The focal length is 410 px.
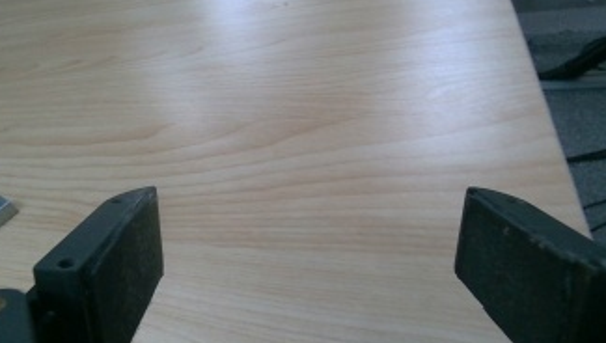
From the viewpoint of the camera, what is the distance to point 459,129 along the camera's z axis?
19.5 centimetres

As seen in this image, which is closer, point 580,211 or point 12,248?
point 580,211

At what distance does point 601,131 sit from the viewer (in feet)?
3.503

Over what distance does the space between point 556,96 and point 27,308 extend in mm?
1385

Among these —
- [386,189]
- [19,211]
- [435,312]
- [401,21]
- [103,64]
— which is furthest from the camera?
[103,64]

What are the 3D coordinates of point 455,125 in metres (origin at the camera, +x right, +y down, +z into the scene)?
(0.072, -0.021, 0.197)

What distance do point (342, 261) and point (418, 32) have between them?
0.180 metres

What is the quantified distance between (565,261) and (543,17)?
5.543ft

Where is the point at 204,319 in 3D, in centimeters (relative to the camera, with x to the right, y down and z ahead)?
(-3.6, 5.4, 14.3)

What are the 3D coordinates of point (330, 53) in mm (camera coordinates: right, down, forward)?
(18, -77, 271)

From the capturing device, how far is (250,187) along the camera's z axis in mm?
190

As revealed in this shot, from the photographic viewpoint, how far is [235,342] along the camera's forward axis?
13.5 centimetres

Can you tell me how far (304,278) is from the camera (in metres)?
0.150

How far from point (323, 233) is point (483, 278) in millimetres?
80

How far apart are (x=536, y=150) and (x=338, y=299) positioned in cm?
10.7

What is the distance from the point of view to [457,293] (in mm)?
136

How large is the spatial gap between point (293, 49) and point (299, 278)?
18.3 cm

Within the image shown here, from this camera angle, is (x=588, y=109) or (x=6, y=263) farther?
(x=588, y=109)

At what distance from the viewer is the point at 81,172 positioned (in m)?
0.224

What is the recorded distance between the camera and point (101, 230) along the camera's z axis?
0.072 m

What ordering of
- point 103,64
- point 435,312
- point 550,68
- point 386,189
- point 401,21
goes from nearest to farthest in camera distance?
point 435,312 → point 386,189 → point 401,21 → point 103,64 → point 550,68

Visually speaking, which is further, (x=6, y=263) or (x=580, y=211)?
(x=6, y=263)

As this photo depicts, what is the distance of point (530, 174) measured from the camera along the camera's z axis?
0.549 ft
